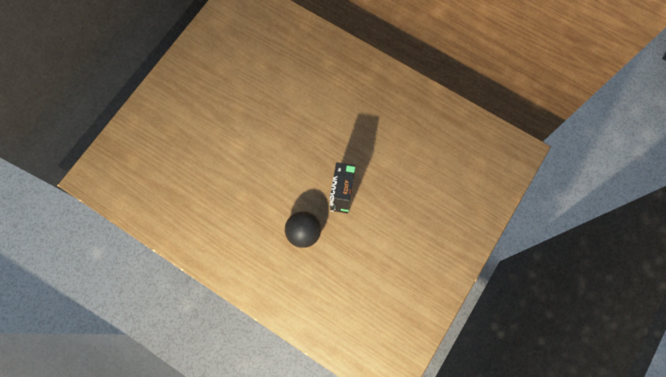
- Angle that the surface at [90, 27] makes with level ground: 90 degrees
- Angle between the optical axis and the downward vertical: 16 degrees
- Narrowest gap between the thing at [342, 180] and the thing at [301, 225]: 3.2 centimetres
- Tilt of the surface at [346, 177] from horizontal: 0 degrees
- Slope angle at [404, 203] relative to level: 0 degrees
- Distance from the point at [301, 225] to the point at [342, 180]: 10.7 centimetres
